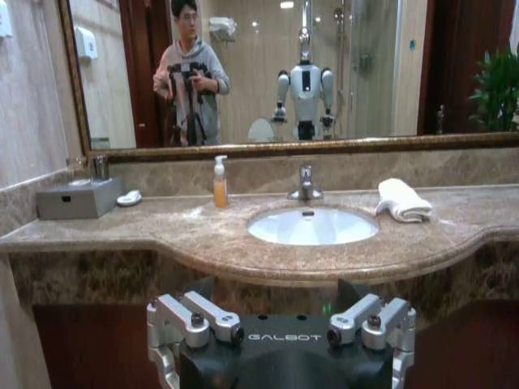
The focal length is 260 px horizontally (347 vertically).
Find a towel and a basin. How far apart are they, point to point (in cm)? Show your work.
Towel: pixel (402, 201), depth ≈ 85.1 cm
Basin: pixel (312, 225), depth ≈ 102.9 cm
Offset across the image ≈ 27.2 cm
Depth offset = 102.9 − 85.1 = 17.8 cm
Total distance = √(offset across the image² + depth offset²) = √(27.2² + 17.8²) = 32.5 cm
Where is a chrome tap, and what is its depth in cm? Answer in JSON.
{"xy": [304, 182], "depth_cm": 103.2}
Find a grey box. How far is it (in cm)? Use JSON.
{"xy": [77, 198], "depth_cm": 101.5}
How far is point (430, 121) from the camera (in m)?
2.063
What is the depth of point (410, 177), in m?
1.117
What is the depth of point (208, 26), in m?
2.579
